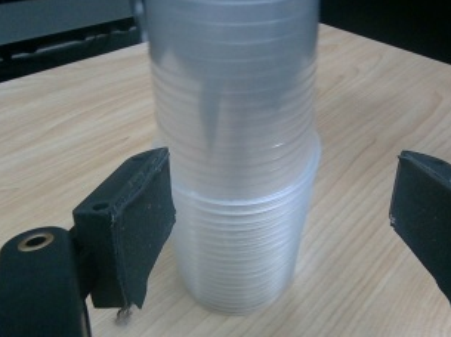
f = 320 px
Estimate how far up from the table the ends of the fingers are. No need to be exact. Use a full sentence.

To bring its tips level with the table, the hand must descend 10 centimetres.

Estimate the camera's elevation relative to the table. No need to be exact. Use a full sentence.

The lens's height over the table is 18 centimetres.

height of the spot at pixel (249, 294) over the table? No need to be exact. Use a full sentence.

Measured up from the table, the spot at pixel (249, 294) is at 2 centimetres.

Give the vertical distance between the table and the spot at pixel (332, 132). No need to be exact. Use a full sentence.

The spot at pixel (332, 132) is 0 centimetres above the table.

